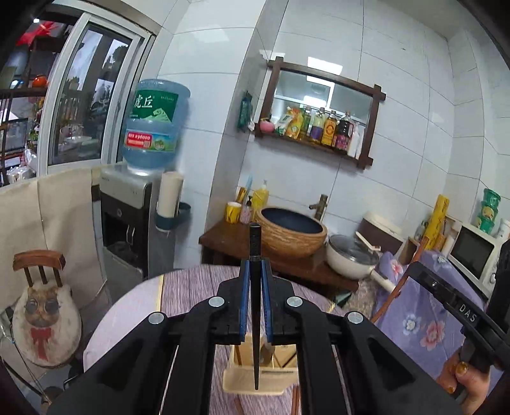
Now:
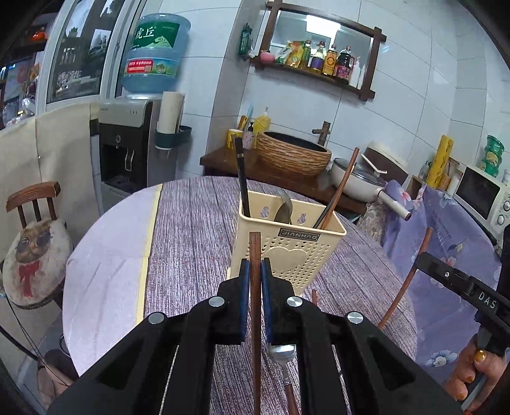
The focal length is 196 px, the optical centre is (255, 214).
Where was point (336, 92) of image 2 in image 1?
[334, 162]
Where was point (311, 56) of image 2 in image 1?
[311, 125]
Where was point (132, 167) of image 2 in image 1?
[133, 241]
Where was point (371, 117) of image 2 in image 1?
[368, 185]
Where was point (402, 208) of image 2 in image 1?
[392, 286]
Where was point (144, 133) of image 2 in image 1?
[144, 212]
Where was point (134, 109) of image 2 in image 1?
[135, 188]
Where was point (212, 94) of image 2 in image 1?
[211, 173]
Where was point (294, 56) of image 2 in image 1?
[294, 125]
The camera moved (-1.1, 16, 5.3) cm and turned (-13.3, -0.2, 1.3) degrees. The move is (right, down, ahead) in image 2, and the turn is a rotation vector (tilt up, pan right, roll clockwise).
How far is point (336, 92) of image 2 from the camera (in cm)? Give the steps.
Same point in image 1: (334, 162)
Lens distortion: too large to triangulate
Depth ≈ 94.2 cm
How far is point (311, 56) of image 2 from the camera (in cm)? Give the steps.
Same point in image 1: (311, 125)
Lens distortion: too large to triangulate
Depth ≈ 80.7 cm
